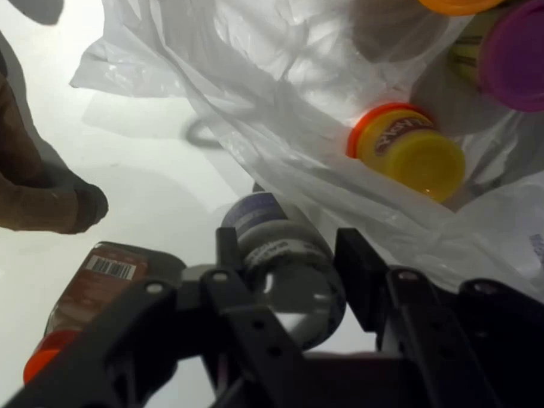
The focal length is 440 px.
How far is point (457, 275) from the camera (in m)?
0.206
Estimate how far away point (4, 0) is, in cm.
25.4
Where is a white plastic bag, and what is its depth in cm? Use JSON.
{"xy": [285, 51], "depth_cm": 24.8}
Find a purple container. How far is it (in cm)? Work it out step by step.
Location: (521, 47)
Edge pixels: (520, 5), (520, 110)
Apparent span = 110 - 5 = 105 px
Real span ≈ 4.6 cm
Depth = focal length · real span / apparent span = 440 · 4.6 / 105 = 19.3 cm
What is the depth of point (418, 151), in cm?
21.5
